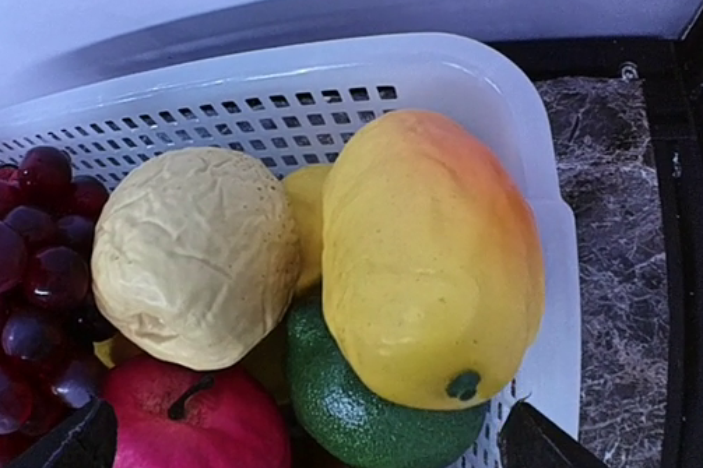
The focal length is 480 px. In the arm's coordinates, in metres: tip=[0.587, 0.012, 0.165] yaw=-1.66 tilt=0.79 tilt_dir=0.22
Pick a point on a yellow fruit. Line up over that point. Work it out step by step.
Yellow fruit: pixel (431, 264)
Where the gripper would land: (354, 407)
Error right in the picture ~ 0.027 m
Error up in the picture ~ 0.035 m
Picture right, in the arm's axes = (cos(yaw), sin(yaw)) = (cos(-1.66), sin(-1.66)) = (-0.089, -0.996)
Picture up, in the arm's axes = (-sin(yaw), cos(yaw)) = (0.996, -0.089)
Move = error right * picture right + error up * picture up = 0.027 * (-0.089, -0.996) + 0.035 * (0.996, -0.089) = (0.032, -0.030) m
Target = tip + move = (0.587, 0.012) + (0.032, -0.030) = (0.619, -0.018) m
Length of the move = sqrt(0.032**2 + (-0.030)**2) = 0.044 m
Lined up already (within 0.02 m)? 0.044 >= 0.02, so no
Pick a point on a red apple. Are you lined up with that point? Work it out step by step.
Red apple: pixel (201, 436)
Where the gripper would land: (354, 407)
Error right in the picture ~ -0.043 m
Error up in the picture ~ -0.010 m
Picture right, in the arm's axes = (cos(yaw), sin(yaw)) = (cos(-1.66), sin(-1.66)) = (-0.089, -0.996)
Picture up, in the arm's axes = (-sin(yaw), cos(yaw)) = (0.996, -0.089)
Move = error right * picture right + error up * picture up = -0.043 * (-0.089, -0.996) + (-0.010) * (0.996, -0.089) = (-0.006, 0.044) m
Target = tip + move = (0.587, 0.012) + (-0.006, 0.044) = (0.581, 0.056) m
Length of the move = sqrt((-0.006)**2 + 0.044**2) = 0.044 m
Lined up (within 0.02 m)? 0.044 >= 0.02, so no
